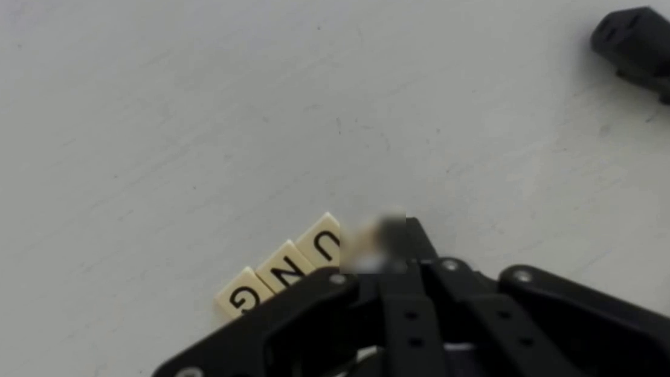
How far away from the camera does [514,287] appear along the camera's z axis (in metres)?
0.118

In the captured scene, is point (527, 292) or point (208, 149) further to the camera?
point (208, 149)

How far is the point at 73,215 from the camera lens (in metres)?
0.171

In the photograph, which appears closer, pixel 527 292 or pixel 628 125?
pixel 527 292

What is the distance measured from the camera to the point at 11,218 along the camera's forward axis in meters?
0.169

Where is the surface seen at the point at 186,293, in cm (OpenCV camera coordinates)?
(-6.0, 4.3, 17.8)

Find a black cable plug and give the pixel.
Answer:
(645, 48)

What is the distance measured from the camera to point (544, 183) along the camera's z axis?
183 mm

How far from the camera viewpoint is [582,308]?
0.355 feet

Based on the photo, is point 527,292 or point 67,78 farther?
point 67,78

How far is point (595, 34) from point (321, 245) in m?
0.130

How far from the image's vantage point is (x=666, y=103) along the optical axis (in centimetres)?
17.5

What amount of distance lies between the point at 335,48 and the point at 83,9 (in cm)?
9.3

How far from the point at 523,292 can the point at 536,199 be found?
0.078 meters

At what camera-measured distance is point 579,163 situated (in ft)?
0.598

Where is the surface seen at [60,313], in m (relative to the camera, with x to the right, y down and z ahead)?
(-0.111, 0.051, 0.175)

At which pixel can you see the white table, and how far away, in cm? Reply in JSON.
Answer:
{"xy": [174, 124], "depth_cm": 16.9}

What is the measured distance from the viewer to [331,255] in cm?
18.0

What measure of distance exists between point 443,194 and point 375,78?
0.177 feet
